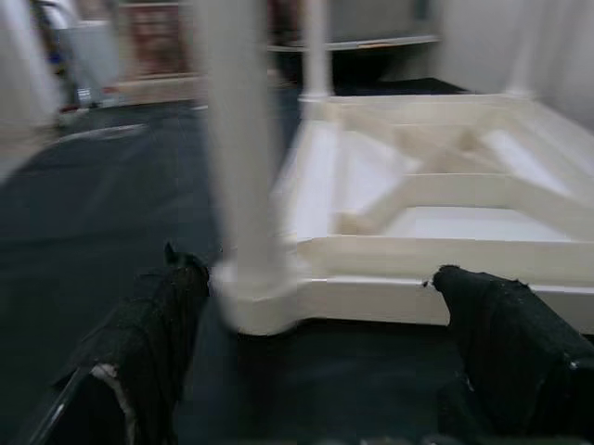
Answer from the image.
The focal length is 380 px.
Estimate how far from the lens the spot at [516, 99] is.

53.9 cm

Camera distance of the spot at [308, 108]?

57.3 cm

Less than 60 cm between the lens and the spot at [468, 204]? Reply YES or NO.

YES

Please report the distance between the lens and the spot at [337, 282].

20.9 cm

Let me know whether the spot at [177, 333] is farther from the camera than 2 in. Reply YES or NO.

YES

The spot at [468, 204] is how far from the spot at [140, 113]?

65.5 cm

